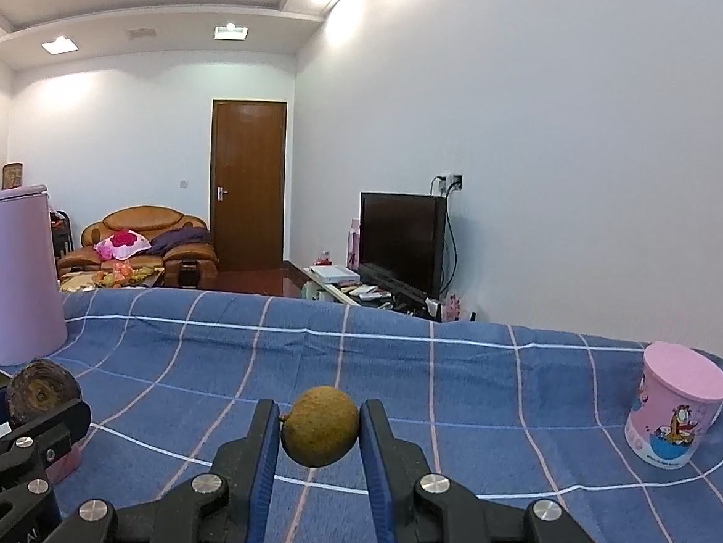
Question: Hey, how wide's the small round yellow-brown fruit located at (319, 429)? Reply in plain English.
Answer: In reality, the small round yellow-brown fruit located at (319, 429) is 26 mm wide.

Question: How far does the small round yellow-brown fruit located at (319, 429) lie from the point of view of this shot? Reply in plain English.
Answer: The distance between the lens and the small round yellow-brown fruit located at (319, 429) is 109 mm.

